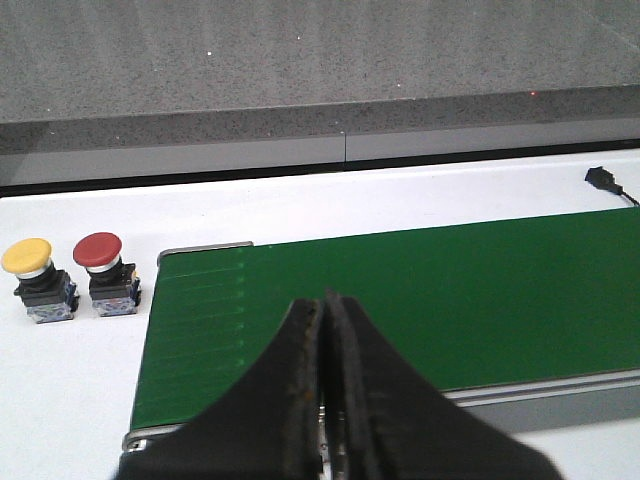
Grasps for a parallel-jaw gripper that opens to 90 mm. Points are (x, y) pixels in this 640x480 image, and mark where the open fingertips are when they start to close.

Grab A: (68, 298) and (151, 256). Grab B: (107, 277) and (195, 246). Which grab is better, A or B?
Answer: A

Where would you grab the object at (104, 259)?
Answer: [[72, 286], [142, 256]]

